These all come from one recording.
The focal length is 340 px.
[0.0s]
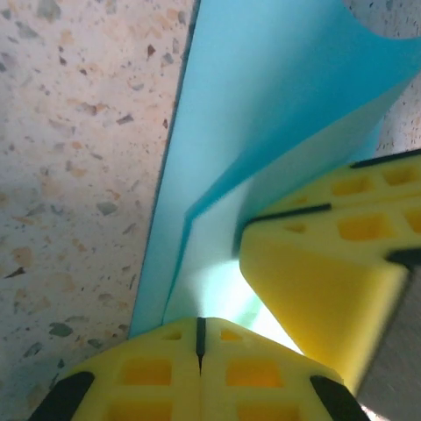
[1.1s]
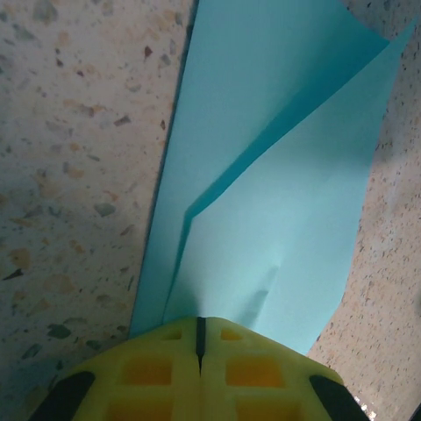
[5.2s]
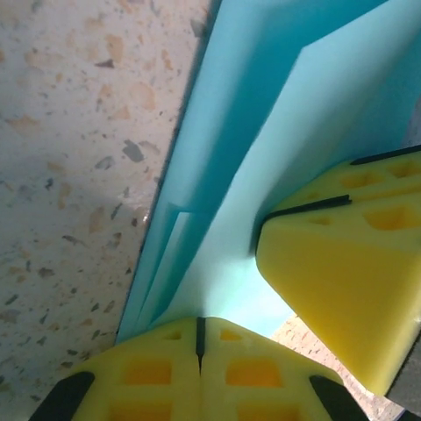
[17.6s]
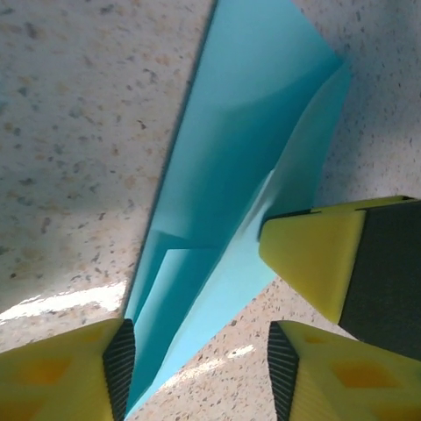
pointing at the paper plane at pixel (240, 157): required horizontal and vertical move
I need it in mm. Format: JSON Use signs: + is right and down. {"right_mm": 16, "down_mm": -28}
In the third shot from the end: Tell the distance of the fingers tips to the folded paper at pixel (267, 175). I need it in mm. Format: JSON {"result_mm": 48}
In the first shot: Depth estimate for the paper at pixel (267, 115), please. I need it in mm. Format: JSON {"result_mm": 90}
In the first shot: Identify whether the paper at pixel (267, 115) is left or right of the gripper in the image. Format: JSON {"result": "right"}
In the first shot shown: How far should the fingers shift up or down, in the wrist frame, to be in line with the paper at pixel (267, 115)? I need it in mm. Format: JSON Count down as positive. {"down_mm": -54}
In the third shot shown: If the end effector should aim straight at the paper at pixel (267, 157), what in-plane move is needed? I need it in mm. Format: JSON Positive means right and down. {"right_mm": 15, "down_mm": -47}
